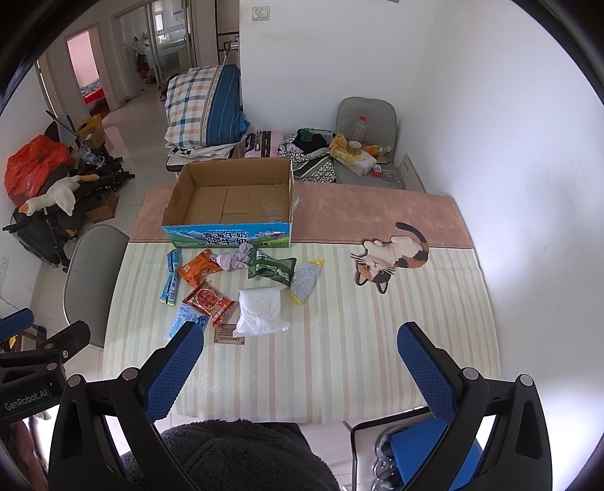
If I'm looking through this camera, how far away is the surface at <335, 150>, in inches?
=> Somewhere near 48.6 in.
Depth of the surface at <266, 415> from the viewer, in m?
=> I'd say 0.427 m.
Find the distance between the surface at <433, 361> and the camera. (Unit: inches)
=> Roughly 3.0 in from the viewpoint.
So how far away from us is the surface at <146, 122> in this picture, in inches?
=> It's 91.0 in away.
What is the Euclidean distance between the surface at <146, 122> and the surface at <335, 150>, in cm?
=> Estimated: 286.0 cm.
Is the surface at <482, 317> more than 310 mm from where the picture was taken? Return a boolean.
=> true
